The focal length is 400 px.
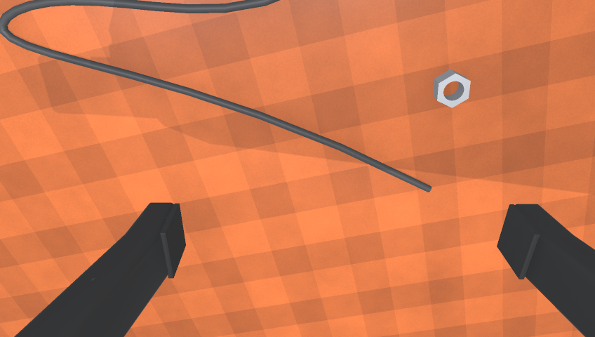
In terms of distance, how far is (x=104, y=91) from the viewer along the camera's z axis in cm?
22.2

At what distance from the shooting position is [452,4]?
0.197 metres

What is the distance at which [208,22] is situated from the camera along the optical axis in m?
0.203

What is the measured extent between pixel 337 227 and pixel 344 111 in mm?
80

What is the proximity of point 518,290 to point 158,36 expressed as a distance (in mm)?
284

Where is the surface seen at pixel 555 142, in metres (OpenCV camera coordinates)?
(0.147, -0.015, 0.230)

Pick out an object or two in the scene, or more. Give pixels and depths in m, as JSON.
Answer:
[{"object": "nut", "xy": [455, 96], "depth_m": 0.214}]

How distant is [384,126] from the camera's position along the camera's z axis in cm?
22.8

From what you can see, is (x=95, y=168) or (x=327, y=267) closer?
(x=95, y=168)

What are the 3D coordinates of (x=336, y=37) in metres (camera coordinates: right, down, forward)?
(0.020, -0.066, 0.205)

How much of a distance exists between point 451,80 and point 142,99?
0.541 feet

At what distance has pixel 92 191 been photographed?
0.253 metres

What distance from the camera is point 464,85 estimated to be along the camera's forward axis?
20.7 cm

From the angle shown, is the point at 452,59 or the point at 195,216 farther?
the point at 195,216

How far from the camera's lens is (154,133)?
9.19 inches

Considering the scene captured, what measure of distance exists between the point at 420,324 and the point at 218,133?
0.207m

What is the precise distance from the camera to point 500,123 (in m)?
0.225

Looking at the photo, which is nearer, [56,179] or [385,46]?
[385,46]
